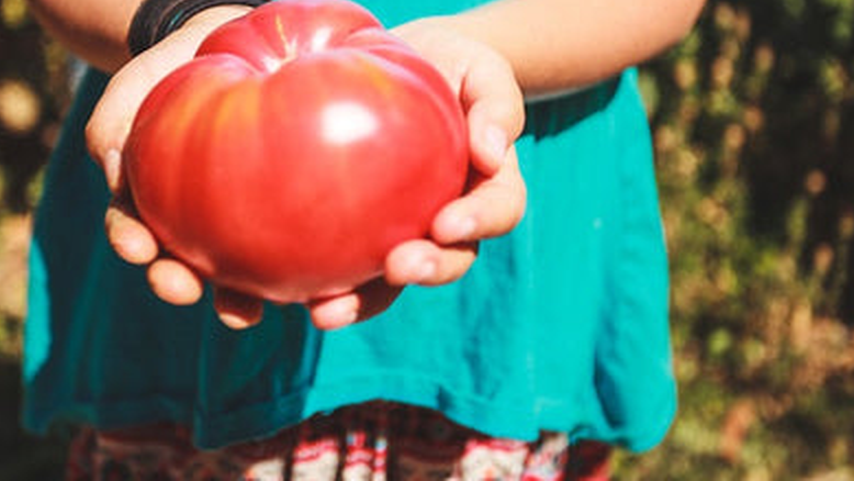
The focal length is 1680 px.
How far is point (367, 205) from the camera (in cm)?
60.4
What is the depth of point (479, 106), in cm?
62.8
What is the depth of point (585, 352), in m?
0.80
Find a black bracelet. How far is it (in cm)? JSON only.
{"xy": [183, 9], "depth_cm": 68.0}
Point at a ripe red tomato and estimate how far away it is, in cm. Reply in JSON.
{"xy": [297, 152], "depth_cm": 60.2}
